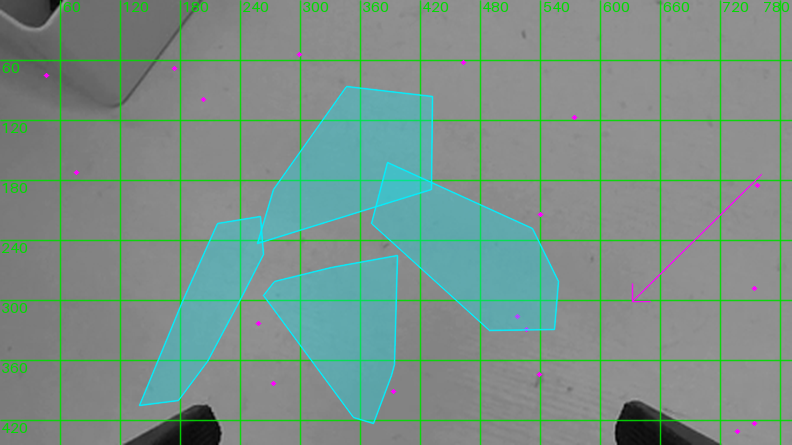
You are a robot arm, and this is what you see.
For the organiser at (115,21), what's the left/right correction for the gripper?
left: 6.1 inches

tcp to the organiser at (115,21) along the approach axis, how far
10.1 inches

